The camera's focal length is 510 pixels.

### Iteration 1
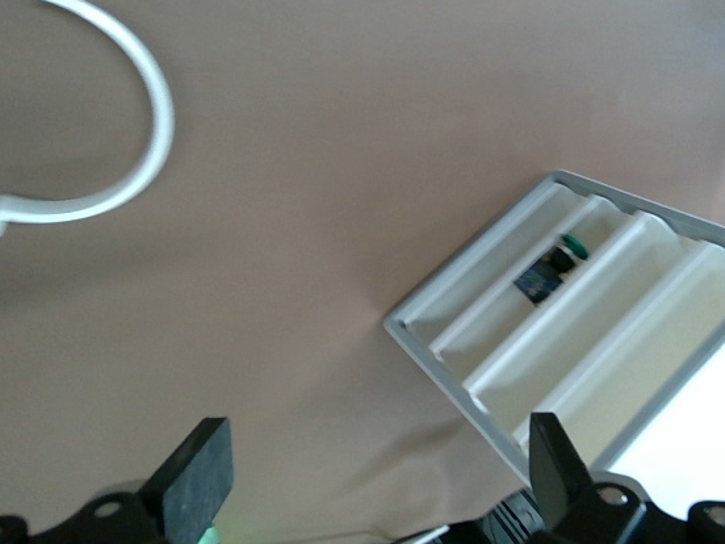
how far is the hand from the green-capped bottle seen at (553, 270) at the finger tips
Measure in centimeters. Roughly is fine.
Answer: around 39 centimetres
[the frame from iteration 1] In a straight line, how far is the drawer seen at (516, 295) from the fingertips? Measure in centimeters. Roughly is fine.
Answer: around 38 centimetres

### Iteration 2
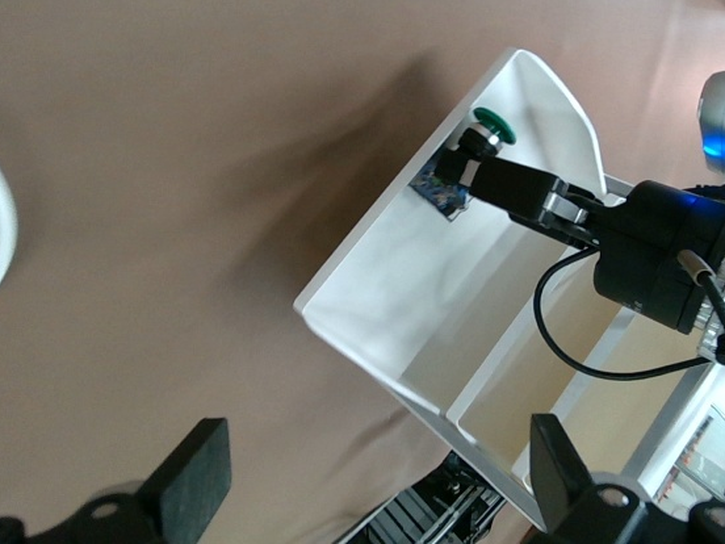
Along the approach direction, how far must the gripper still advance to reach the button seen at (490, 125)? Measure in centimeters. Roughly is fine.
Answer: around 21 centimetres
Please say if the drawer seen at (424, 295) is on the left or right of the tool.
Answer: right
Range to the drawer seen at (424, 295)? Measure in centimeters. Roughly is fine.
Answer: around 45 centimetres
